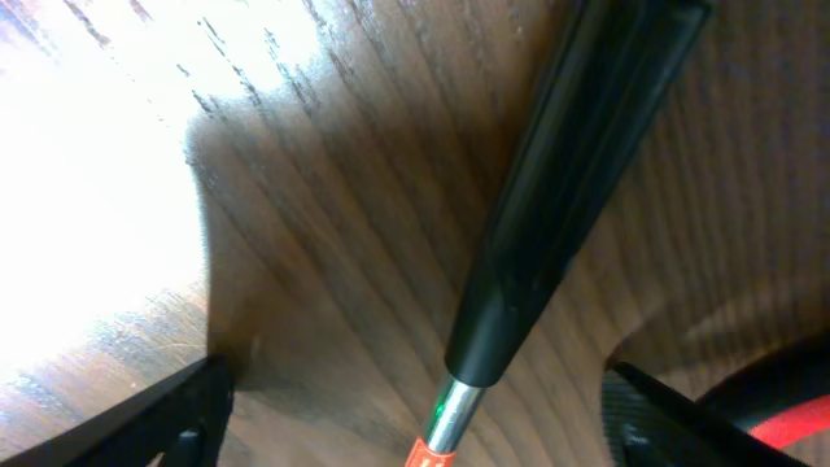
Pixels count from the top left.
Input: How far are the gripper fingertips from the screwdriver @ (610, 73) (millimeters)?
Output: 73 mm
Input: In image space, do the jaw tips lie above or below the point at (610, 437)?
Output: above
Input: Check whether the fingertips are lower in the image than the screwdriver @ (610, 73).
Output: yes
